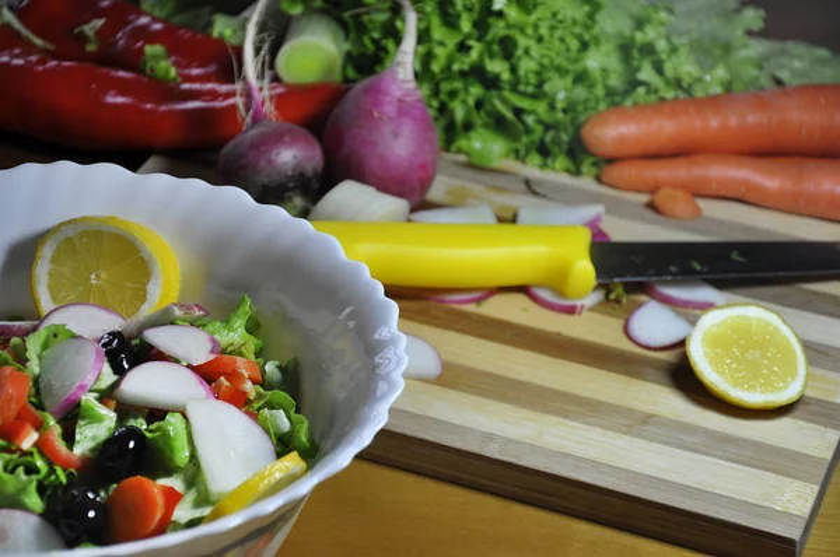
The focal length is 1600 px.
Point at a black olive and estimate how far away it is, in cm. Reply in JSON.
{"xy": [79, 517], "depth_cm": 49.3}
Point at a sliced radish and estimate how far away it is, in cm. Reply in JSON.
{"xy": [161, 386], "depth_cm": 53.4}
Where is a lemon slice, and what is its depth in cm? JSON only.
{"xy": [104, 266], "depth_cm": 60.1}
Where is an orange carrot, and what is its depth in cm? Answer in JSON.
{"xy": [133, 510], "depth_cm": 49.9}
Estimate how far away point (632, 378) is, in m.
0.697
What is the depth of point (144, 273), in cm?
59.7
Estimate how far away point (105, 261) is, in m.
0.600
